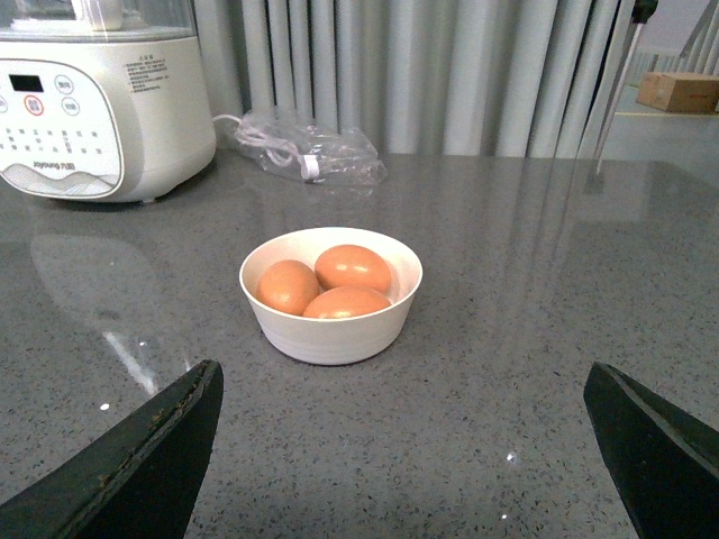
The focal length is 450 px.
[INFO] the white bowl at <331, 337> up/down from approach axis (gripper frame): Down: 8.8 cm.
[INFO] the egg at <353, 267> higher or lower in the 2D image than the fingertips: Higher.
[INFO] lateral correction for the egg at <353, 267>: Left.
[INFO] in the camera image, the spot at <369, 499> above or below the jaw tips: Below.
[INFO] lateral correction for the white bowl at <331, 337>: Left.
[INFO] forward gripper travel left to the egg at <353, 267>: 19.8 cm.
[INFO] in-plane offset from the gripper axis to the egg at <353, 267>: Left: 1.4 cm and down: 8.3 cm.
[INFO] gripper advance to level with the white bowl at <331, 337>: 12.6 cm.
